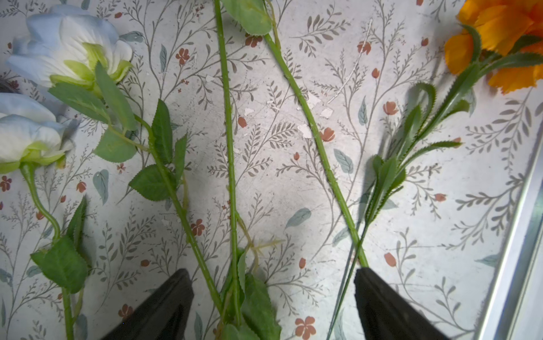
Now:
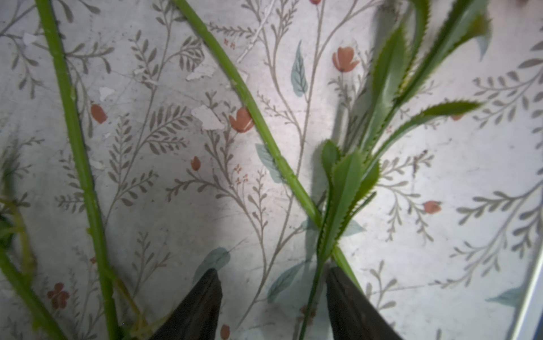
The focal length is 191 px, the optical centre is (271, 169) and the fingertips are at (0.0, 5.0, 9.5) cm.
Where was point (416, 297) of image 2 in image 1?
[429, 253]
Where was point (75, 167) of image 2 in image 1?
[223, 150]
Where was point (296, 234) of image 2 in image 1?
[354, 205]
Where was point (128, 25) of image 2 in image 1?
[267, 77]
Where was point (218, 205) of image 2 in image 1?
[307, 182]
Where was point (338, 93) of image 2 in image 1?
[385, 125]
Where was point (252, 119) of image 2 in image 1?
[333, 134]
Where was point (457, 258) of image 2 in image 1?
[456, 231]
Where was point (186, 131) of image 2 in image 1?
[293, 137]
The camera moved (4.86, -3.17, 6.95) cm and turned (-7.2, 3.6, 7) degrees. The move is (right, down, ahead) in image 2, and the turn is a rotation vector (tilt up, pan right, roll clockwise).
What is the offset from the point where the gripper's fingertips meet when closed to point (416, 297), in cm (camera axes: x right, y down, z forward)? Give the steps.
Match in image 1: (429, 253)
Lens distortion: small
Corrected for the turn = (429, 253) rotated by (7.2, -3.6, -7) degrees = (411, 205)
Shift in y = 205 − 297 = -92 px
Pixels from centre = 205 − 169 = 36 px
Depth = (focal length × move down − pixels from centre × move ahead) / shift = (191 × (-3.17) − 36 × 6.95) / (-92) = (-605.47 − 250.2) / (-92) = -855.67 / (-92) = 9.3 cm
Right of the camera ≈ 7.1 cm
Down from the camera ≈ 5.9 cm
Offset = (right, down, depth) − fingertips = (7.1, 5.9, 9.3) − (0.0, 5.0, 9.5) = (7.1, 0.9, -0.2) cm
Would closing now pinch that exact spot? no
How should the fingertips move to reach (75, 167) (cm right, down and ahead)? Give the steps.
Match in image 1: (223, 150)
Lens distortion: small
Corrected for the turn = (223, 150) rotated by (7.2, -3.6, -7) degrees = (205, 132)
Shift in x = 205 − 75 = 130 px
Pixels from centre = 205 − 271 = -66 px
Depth = (focal length × move right − pixels from centre × move ahead) / shift = (191 × 4.86 − (-66) × 6.95) / 130 = (928.26 − (-458.7)) / 130 = 1386.96 / 130 = 10.7 cm
Right of the camera = (x − centre x) × depth / focal length = (75 − 271) × 10.7 / 191 = -11.0 cm
Down from the camera = (y − centre y) × depth / focal length = (167 − 169) × 10.7 / 191 = -0.1 cm
Offset = (right, down, depth) − fingertips = (-11.0, -0.1, 10.7) − (0.0, 5.0, 9.5) = (-11.0, -5.1, 1.2) cm
Would closing now pinch that exact spot? no
